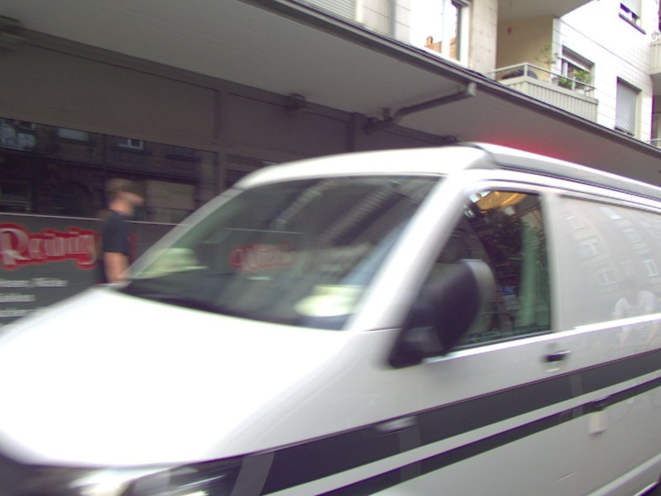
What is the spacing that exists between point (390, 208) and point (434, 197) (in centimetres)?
21

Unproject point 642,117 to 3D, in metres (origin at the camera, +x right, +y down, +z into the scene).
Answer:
(8.24, -3.32, 16.29)

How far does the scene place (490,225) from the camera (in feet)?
7.53

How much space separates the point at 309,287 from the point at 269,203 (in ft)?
2.84

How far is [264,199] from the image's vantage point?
320cm

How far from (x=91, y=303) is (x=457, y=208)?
4.80ft

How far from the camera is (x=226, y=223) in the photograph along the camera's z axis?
3105 millimetres

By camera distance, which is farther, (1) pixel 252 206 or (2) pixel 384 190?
(1) pixel 252 206

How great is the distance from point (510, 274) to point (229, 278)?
117cm

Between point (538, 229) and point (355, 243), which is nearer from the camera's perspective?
point (355, 243)

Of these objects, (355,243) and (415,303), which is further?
(415,303)

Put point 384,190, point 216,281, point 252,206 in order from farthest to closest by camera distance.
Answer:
point 252,206
point 216,281
point 384,190

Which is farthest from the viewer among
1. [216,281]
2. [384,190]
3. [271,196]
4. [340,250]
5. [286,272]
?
[271,196]

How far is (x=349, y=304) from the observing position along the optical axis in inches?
136

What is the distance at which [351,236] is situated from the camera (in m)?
2.06

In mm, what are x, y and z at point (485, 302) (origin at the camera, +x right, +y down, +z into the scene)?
(688, 234, 2677)

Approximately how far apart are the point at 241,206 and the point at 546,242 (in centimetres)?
152

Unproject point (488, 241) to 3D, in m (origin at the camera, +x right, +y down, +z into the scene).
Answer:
(0.64, -0.02, 2.47)

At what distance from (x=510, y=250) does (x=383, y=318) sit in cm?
90

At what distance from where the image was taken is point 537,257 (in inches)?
96.2

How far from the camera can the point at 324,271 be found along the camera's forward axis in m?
2.08

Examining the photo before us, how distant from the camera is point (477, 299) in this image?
2.71m

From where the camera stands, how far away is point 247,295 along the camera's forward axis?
2037mm
